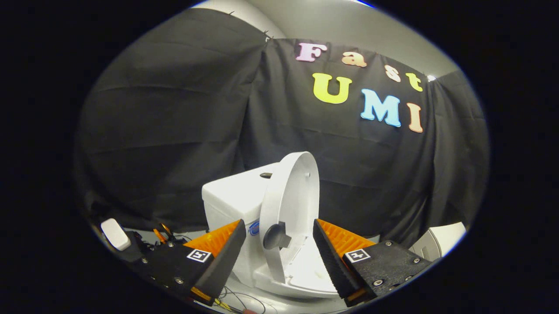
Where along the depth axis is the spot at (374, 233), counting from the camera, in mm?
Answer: About 998mm.
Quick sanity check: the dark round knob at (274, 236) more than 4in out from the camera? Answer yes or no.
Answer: Yes.
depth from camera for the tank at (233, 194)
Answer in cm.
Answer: About 26.3cm.
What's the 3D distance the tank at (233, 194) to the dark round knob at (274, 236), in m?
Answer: About 0.131m.
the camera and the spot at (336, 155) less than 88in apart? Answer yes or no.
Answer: Yes.
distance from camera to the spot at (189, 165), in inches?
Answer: About 30.3in.
